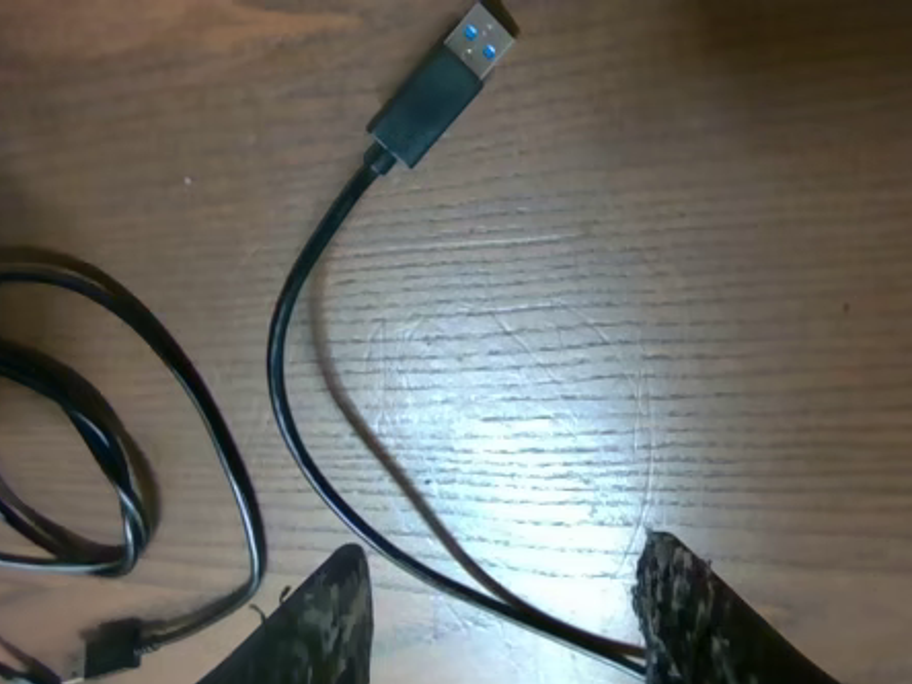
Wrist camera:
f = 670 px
**Question:** Checking alignment with the USB plug near (442, 85): does the arm go left or right?
**Answer:** left

**Question:** vertical offset of the USB plug near (442, 85) from the tool axis in the gripper frame?
**Answer:** 0.07 m up

**Question:** Project the fingertip-to-USB plug near (442, 85) vector onto the approach axis: how long is it?
**Answer:** around 0.10 m

